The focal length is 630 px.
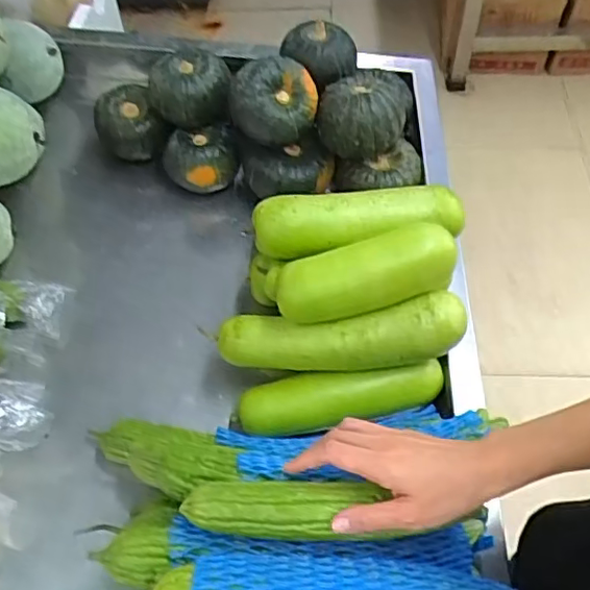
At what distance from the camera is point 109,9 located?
1.43 m

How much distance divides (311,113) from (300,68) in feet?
0.20

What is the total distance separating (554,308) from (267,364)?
1353 millimetres

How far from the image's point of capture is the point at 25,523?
643 mm

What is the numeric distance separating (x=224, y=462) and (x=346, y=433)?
0.379ft

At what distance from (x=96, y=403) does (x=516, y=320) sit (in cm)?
134.2

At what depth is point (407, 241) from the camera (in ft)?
2.07

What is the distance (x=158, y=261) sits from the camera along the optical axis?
2.747 feet

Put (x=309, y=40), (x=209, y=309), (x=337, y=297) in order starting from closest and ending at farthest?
(x=337, y=297)
(x=209, y=309)
(x=309, y=40)

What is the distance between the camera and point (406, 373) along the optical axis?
67.9cm

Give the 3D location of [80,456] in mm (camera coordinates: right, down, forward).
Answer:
(-233, 175, 681)

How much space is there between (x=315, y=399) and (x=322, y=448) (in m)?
0.20

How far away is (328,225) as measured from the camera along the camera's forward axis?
2.168ft

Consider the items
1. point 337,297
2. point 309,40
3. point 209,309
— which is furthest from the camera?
point 309,40

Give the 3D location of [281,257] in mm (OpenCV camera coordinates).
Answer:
(-14, -40, 684)

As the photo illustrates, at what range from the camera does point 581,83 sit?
2134mm

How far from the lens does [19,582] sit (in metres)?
0.61

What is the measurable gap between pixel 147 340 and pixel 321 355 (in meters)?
0.23

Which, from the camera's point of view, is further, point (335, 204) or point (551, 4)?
point (551, 4)

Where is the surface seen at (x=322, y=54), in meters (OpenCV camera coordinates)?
(0.037, -0.326, 0.851)

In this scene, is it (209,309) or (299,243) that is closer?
(299,243)

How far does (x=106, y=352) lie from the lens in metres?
0.75

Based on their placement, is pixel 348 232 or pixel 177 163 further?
pixel 177 163
